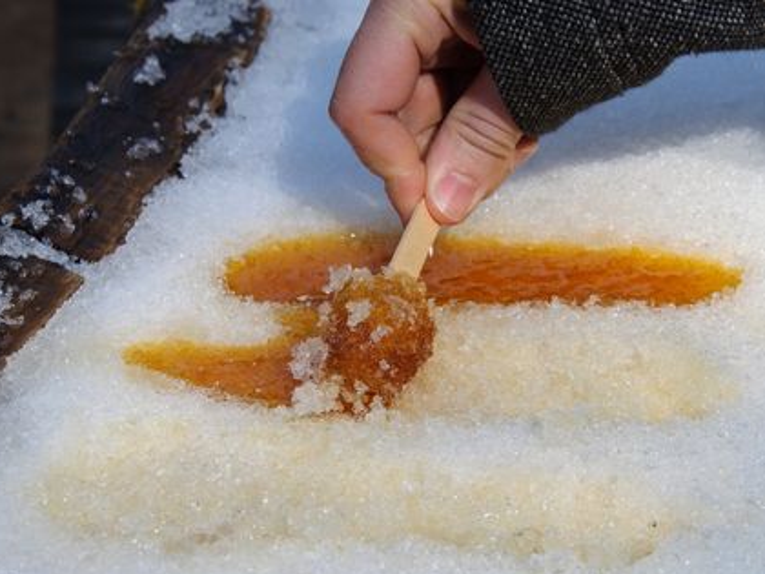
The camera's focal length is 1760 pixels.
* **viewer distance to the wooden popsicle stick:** 65.4cm.
